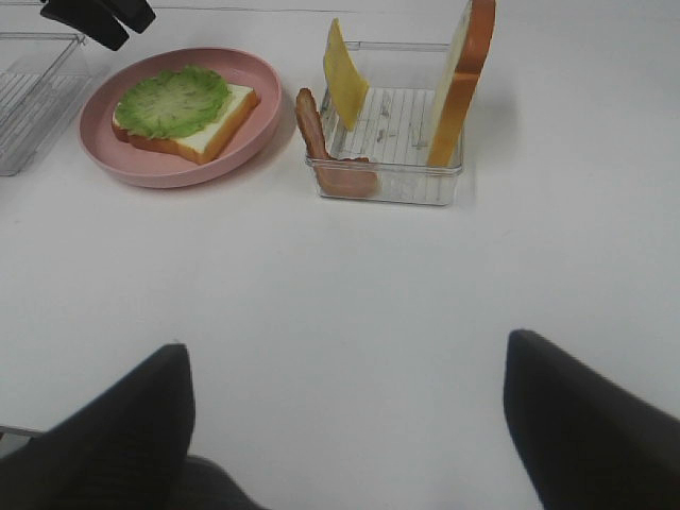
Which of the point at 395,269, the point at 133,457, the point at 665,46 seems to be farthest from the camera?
the point at 665,46

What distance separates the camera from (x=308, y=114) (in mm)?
436

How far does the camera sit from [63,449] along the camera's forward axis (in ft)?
0.252

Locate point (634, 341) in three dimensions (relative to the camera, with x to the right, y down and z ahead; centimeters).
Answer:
(20.4, 7.4, 37.3)

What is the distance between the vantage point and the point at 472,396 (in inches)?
13.98

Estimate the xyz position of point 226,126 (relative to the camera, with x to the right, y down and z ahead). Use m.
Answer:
(-0.113, -0.108, 0.529)

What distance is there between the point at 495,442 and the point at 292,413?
5.16 inches

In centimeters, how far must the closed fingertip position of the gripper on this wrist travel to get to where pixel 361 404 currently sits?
25.0

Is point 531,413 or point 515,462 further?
point 515,462

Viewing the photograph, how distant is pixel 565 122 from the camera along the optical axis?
528 mm

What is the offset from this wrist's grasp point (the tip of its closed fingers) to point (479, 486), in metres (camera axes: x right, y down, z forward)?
(0.083, 0.118, 0.200)

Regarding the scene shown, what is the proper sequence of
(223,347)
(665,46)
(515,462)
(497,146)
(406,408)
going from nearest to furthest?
(515,462) → (406,408) → (223,347) → (497,146) → (665,46)

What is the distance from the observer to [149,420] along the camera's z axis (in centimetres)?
9.5

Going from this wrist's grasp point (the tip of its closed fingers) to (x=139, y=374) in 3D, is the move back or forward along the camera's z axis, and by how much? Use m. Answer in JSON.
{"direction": "back", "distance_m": 0.020}

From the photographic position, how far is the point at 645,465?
0.070m

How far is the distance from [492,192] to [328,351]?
0.209 meters

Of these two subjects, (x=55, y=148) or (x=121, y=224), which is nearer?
(x=121, y=224)

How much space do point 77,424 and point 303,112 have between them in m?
0.374

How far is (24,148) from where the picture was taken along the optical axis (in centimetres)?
55.6

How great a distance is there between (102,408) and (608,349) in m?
0.364

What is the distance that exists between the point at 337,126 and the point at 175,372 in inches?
17.50

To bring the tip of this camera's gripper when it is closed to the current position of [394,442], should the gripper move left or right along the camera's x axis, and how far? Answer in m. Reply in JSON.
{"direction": "right", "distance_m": 0.034}

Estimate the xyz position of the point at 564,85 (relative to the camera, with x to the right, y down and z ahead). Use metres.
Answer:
(0.237, -0.159, 0.567)

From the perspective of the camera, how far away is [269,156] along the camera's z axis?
524 mm

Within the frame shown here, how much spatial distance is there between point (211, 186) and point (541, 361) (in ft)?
1.438

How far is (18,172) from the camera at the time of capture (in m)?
0.533

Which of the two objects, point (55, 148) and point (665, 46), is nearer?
point (55, 148)
